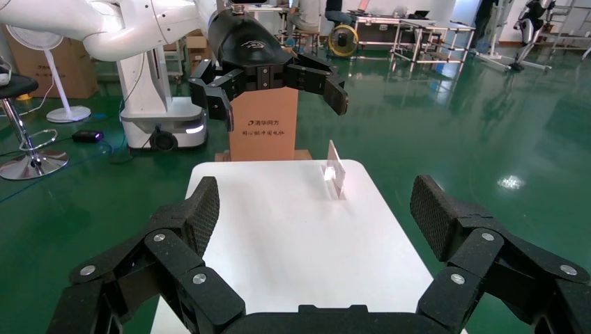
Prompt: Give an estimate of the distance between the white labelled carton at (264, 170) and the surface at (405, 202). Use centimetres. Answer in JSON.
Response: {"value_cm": null}

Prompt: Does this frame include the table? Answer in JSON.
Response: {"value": true}

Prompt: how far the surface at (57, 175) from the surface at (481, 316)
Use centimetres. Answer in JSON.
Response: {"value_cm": 224.3}

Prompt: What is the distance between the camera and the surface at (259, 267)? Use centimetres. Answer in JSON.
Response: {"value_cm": 67.1}

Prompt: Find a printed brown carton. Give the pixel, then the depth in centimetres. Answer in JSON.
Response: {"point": [264, 128], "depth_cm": 164.2}

